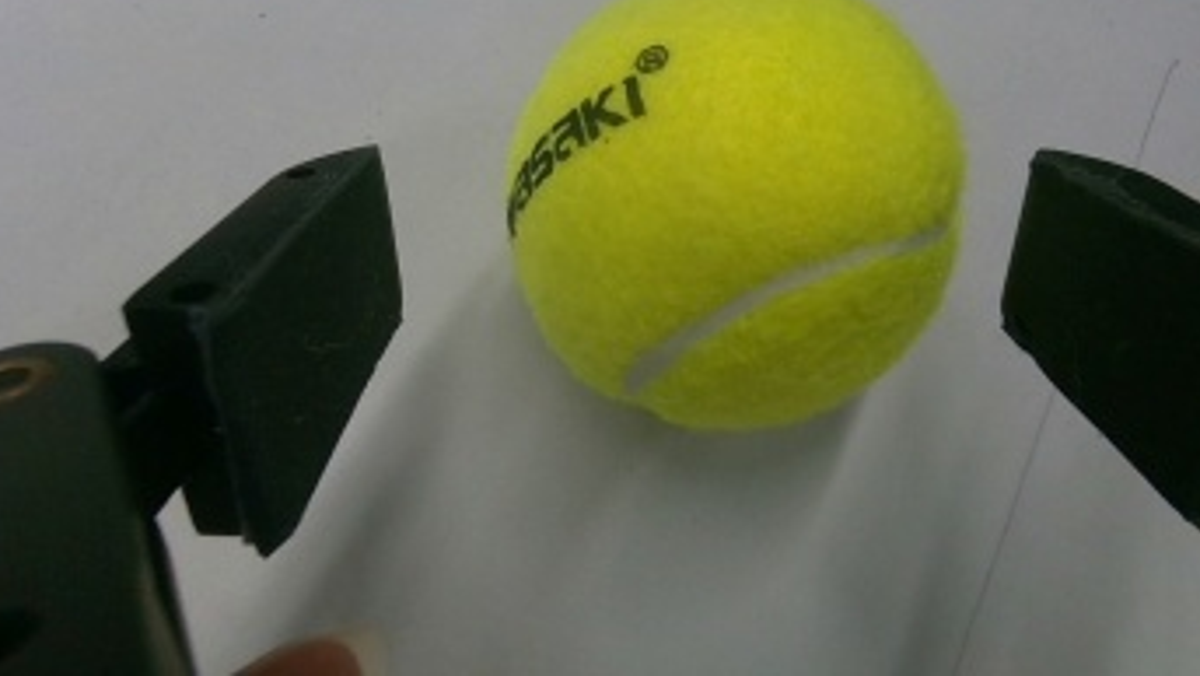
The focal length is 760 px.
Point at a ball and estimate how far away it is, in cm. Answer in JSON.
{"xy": [736, 194], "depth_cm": 8.3}
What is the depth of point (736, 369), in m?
0.091
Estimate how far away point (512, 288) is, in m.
0.139
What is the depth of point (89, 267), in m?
0.124
